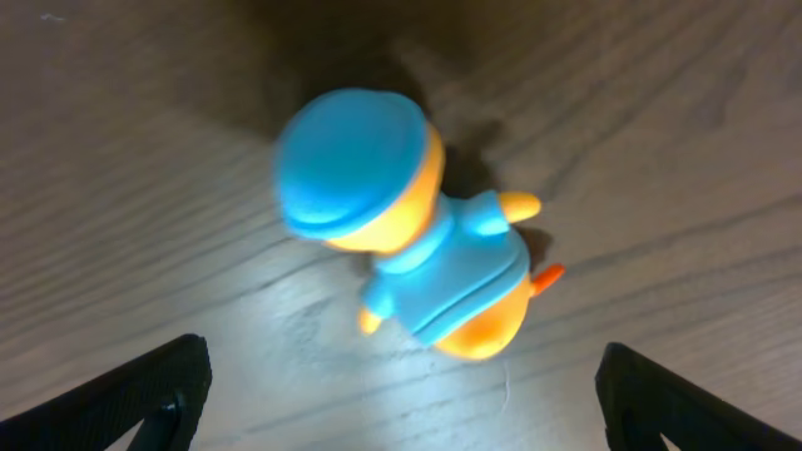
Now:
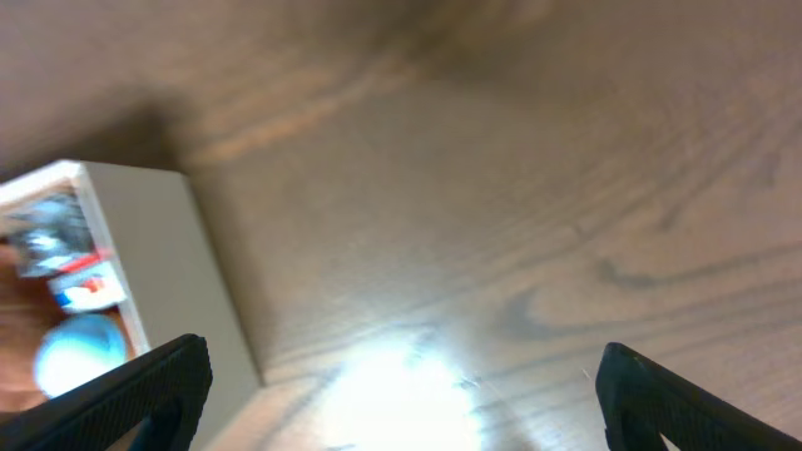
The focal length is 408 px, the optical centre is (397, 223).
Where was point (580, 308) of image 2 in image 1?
hidden
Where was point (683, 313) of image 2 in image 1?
[559, 323]
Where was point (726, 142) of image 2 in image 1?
[669, 42]
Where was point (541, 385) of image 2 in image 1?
[350, 429]
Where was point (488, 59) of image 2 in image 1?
out of view
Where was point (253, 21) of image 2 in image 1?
out of view
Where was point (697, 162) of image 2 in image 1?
[616, 79]
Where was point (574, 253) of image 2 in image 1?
hidden
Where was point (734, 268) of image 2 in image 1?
[640, 257]
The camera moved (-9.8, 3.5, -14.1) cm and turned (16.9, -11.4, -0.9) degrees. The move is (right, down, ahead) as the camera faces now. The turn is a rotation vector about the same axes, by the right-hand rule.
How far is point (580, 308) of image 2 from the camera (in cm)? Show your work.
In image 1: hidden, so can't triangulate
Estimated depth ≈ 29.9 cm
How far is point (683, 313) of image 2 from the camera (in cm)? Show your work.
In image 1: (559, 323)
Lens distortion: small
Corrected for the turn = (559, 323) rotated by (-16.9, 11.4, 0.9) degrees = (692, 492)
Disparity in y = 492 - 313 = 179 px
Pixels from centre = 492 - 223 = 269 px
Depth = (focal length × move down - pixels from centre × move ahead) / disparity = (408 × 3.5 - 269 × (-14.1)) / 179 = (1428 - (-3792.9)) / 179 = 5220.9 / 179 = 29.2 cm
